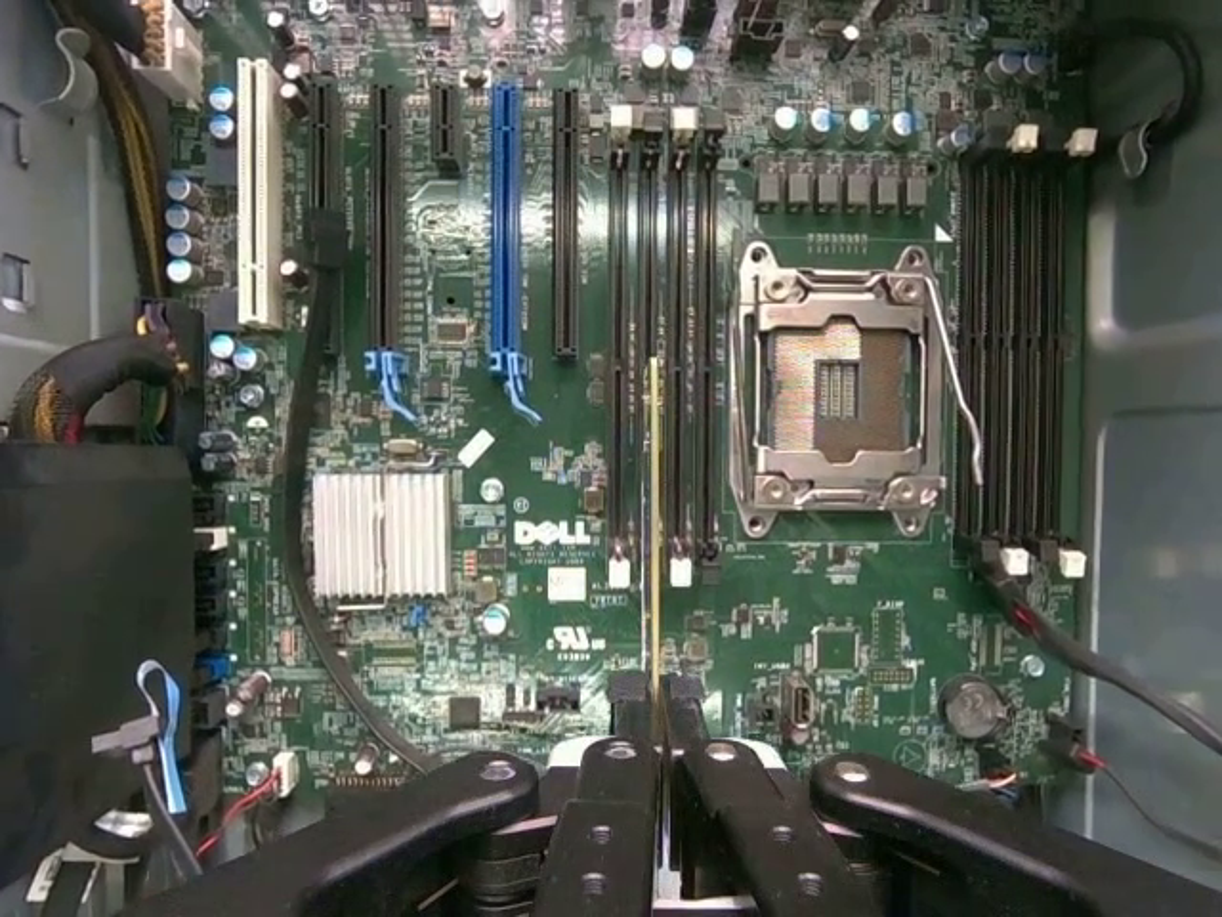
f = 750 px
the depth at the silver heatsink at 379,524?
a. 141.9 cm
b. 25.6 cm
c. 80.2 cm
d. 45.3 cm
b.
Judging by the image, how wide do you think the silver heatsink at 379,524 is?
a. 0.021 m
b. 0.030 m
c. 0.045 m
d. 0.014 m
c.
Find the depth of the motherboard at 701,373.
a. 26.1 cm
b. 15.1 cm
a.
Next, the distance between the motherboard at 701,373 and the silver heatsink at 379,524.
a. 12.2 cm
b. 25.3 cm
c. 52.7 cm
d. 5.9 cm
a.
